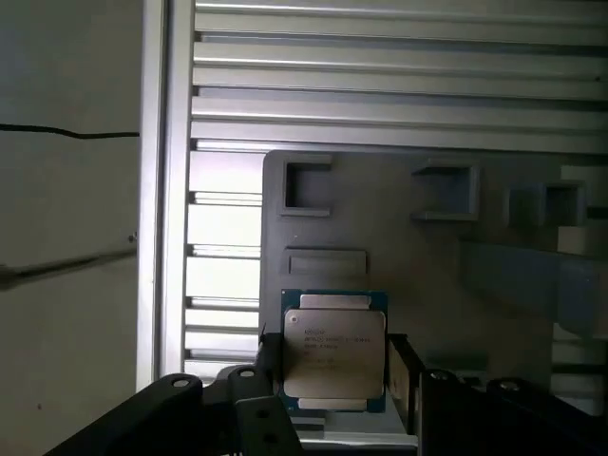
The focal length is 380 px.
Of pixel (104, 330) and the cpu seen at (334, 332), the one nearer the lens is the cpu seen at (334, 332).
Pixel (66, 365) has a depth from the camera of 113.3 cm.
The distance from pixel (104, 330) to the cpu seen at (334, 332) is 117.7 cm.
